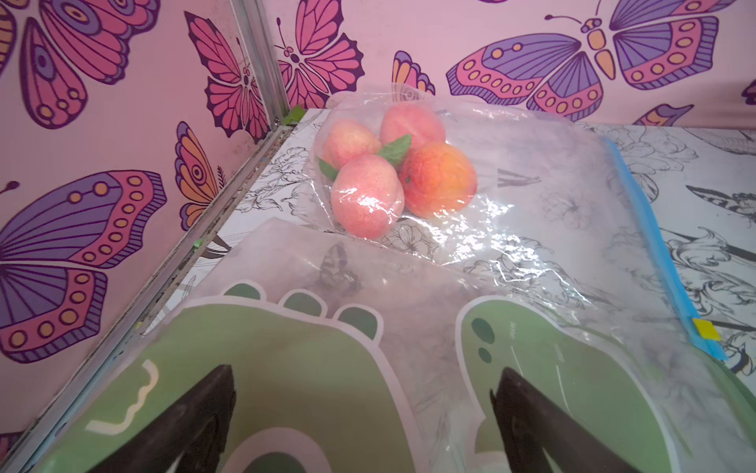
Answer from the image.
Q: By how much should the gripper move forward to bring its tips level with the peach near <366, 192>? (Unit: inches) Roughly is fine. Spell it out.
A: Six inches.
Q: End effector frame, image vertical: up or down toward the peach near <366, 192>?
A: Up.
